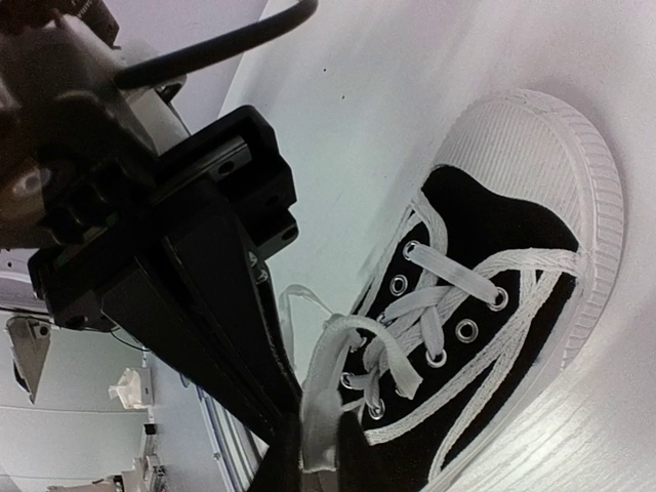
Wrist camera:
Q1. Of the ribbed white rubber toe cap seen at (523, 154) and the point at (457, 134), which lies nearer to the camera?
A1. ribbed white rubber toe cap seen at (523, 154)

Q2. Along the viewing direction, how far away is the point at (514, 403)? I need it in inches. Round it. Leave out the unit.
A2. 4

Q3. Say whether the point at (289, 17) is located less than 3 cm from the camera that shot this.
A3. no

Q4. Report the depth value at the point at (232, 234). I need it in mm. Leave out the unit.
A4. 98

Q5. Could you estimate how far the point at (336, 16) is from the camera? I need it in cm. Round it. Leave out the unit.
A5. 30

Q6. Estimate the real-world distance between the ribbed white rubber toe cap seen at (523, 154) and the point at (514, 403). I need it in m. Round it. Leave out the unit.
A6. 0.09

